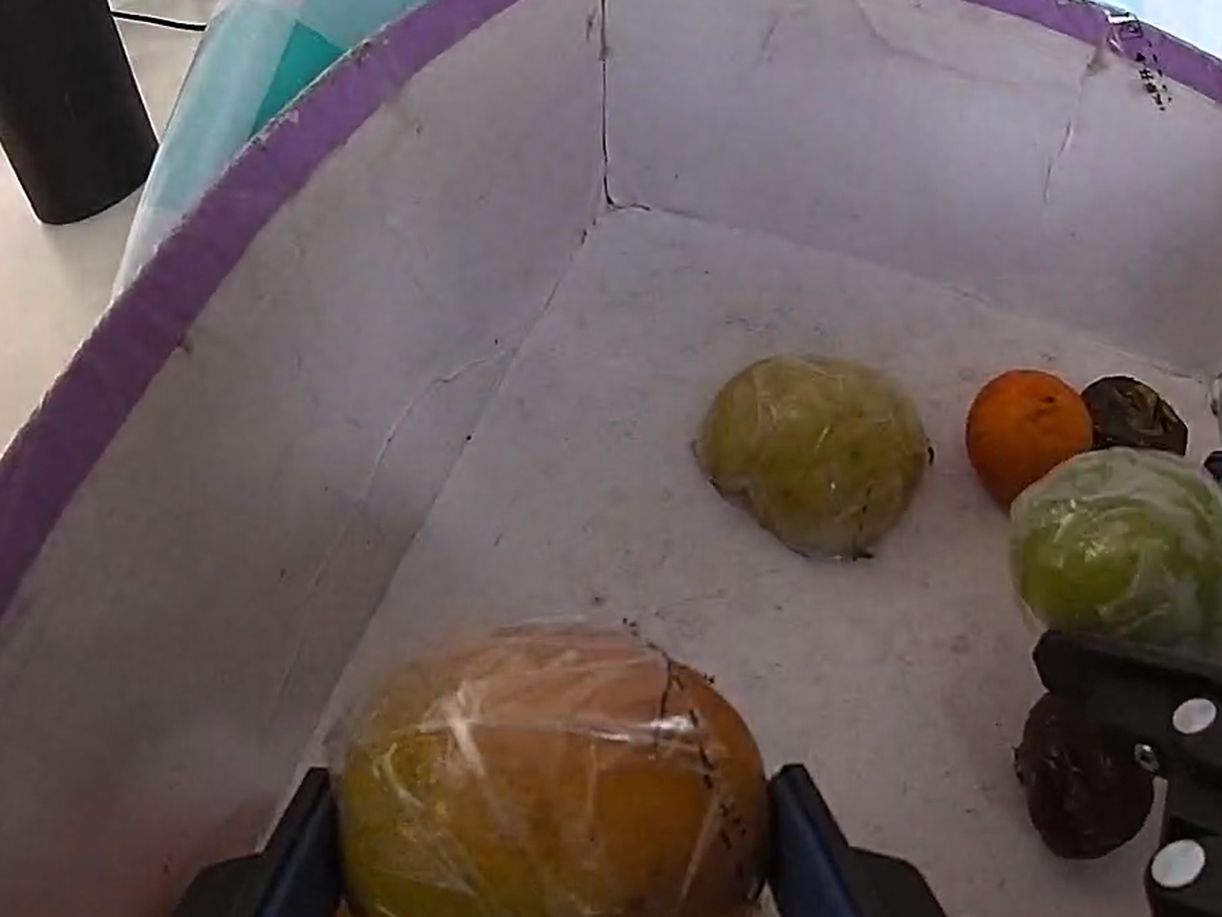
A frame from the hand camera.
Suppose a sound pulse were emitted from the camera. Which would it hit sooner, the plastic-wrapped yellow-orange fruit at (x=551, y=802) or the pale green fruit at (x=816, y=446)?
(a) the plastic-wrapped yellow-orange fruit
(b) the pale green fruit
(a)
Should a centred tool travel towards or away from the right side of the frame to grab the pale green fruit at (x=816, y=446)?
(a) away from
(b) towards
(b)
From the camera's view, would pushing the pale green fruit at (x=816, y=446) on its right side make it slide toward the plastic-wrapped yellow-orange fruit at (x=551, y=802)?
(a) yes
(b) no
(a)
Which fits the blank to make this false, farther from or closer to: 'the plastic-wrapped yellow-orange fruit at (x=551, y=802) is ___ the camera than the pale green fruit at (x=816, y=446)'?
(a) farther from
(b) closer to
(a)
